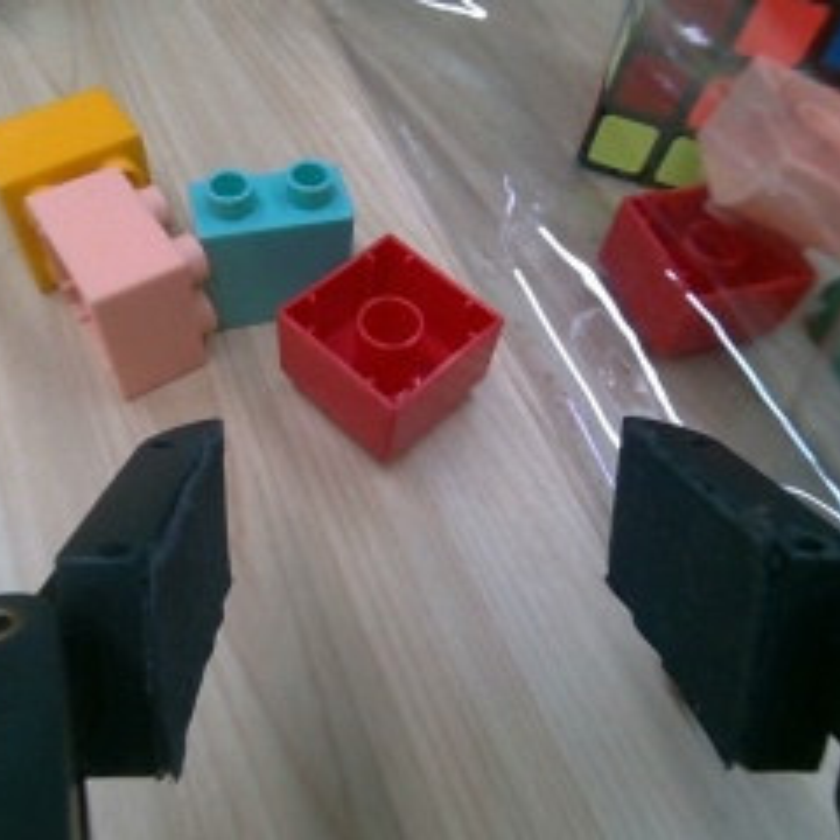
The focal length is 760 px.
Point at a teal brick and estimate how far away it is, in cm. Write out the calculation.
Pixel: (267, 229)
Edge pixels: (209, 253), (350, 224)
Apparent span = sqrt((350 - 209)^2 + (253 - 224)^2) = 144 px
Real span ≈ 2.9 cm
Distance = focal length * real span / apparent span = 760 * 2.9 / 144 = 15.3 cm
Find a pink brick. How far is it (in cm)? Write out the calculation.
Pixel: (134, 278)
Edge pixels: (84, 175), (187, 374)
Apparent span = sqrt((187 - 84)^2 + (374 - 175)^2) = 224 px
Real span ≈ 4.4 cm
Distance = focal length * real span / apparent span = 760 * 4.4 / 224 = 14.9 cm
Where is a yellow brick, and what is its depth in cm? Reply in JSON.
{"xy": [50, 159], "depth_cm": 15.2}
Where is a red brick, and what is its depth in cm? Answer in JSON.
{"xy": [393, 344], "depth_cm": 15.7}
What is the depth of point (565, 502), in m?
0.152
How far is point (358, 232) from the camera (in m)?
0.189
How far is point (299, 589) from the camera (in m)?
0.140
